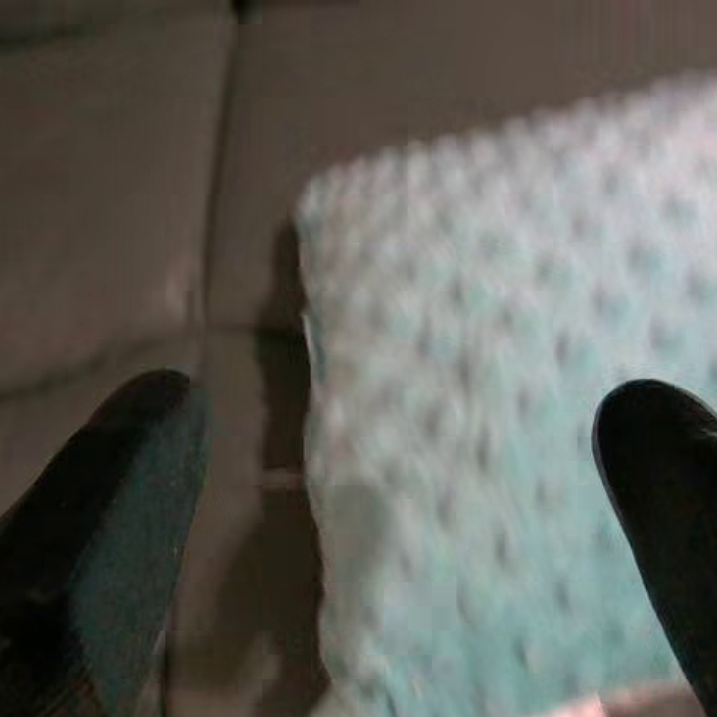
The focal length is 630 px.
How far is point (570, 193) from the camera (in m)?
0.22
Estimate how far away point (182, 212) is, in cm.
39.0
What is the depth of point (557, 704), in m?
0.17
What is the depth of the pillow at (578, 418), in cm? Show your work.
True size ≈ 20.6 cm
Opposite edges: (569, 110), (587, 695)
Size in the image = sqrt((587 - 569)^2 + (695 - 110)^2) = 585 px
Distance from the camera = focal length * true size / size in the image = 630 * 20.6 / 585 = 22.2 cm
